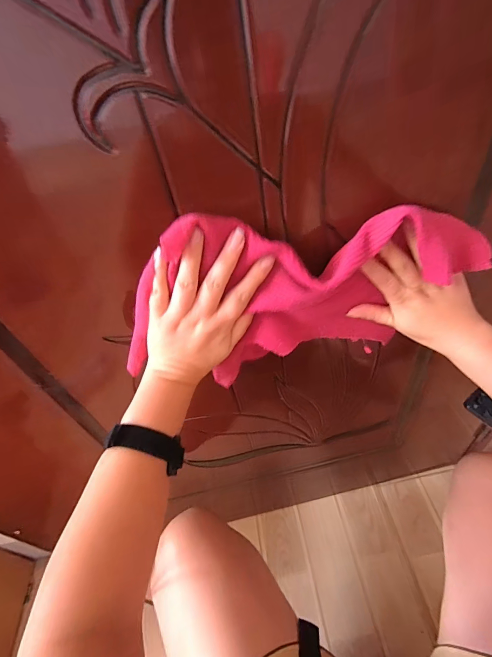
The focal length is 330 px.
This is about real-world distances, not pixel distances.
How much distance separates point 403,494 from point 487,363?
619 mm

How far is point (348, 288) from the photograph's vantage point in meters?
0.35

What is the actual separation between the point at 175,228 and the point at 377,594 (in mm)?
808

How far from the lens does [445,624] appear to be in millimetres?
404

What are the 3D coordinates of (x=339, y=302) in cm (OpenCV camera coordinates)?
(10.4, -2.9, 35.9)

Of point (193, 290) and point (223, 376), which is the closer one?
point (193, 290)

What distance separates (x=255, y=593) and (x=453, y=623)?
0.815ft

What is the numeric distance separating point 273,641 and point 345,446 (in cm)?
51.9

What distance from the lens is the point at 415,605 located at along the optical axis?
0.64 meters

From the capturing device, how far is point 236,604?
0.43 m

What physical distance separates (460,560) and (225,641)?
1.008ft

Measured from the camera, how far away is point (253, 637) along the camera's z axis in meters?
0.41

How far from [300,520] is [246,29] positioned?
34.50 inches

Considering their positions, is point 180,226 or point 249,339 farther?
point 249,339

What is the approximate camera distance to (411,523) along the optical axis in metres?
0.74

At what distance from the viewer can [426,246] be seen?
0.28 meters

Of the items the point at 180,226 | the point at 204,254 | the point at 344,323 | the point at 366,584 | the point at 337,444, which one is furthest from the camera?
the point at 337,444

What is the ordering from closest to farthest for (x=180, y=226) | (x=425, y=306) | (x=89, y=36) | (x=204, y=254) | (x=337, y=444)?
(x=89, y=36)
(x=180, y=226)
(x=204, y=254)
(x=425, y=306)
(x=337, y=444)

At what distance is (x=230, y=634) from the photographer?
401mm

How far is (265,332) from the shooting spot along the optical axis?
0.34 metres

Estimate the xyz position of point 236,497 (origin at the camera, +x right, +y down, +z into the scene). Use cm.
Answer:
(-2.1, 42.4, 83.3)

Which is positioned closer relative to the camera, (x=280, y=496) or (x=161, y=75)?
(x=161, y=75)

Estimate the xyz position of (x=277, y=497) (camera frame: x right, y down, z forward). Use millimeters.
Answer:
(80, 425, 825)
